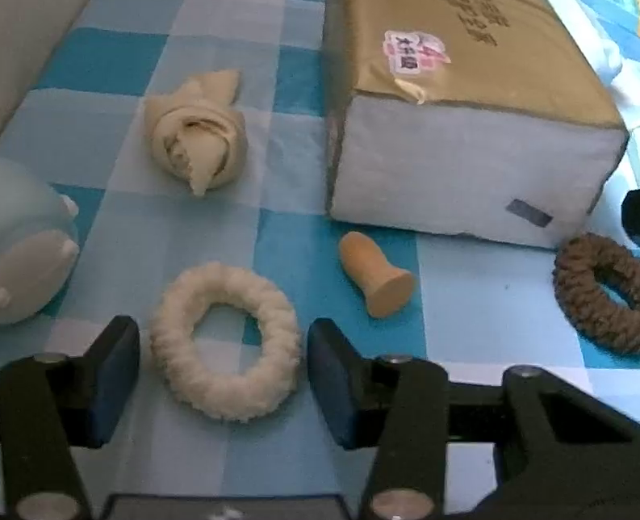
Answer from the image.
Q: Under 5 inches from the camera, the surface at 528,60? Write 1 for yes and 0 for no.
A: 0
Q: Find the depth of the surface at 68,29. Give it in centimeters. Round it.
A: ~28 centimeters.
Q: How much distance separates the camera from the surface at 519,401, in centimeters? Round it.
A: ~9 centimeters.
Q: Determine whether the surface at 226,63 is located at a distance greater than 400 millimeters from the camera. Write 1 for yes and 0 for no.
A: 0
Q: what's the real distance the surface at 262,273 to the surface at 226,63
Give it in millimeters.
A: ~123 millimeters.
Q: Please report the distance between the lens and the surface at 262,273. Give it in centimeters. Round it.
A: ~19 centimeters.
